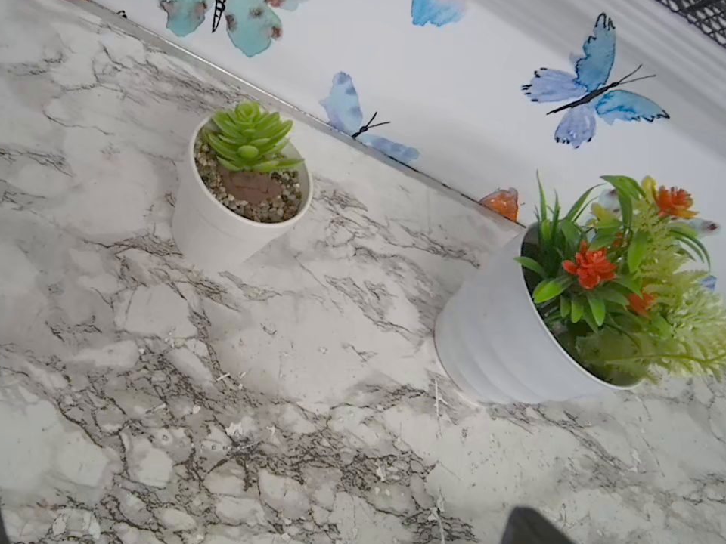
Q: distance from the surface at (405, 92) to the surface at (494, 165)?
A: about 14.0 centimeters
Q: hey which is further back, the surface at (686, 360) or the surface at (202, 475)
A: the surface at (686, 360)
Q: Could you estimate how far the surface at (364, 443) is from the camera?
A: about 40.6 centimeters
Q: Which object lies further away from the lens, the surface at (494, 165) or the surface at (26, 259)?
A: the surface at (494, 165)
Q: Checking: how far is the surface at (299, 22) from my camera right now?
A: about 48.1 centimeters
Q: distance from the surface at (686, 360) to the surface at (299, 22)?
A: about 39.4 centimeters
Q: Need depth of the surface at (405, 92) from the camera.
A: about 54.5 centimeters
Q: Give the 3D distance separating the surface at (202, 475) and the surface at (26, 259).
A: about 17.9 centimeters
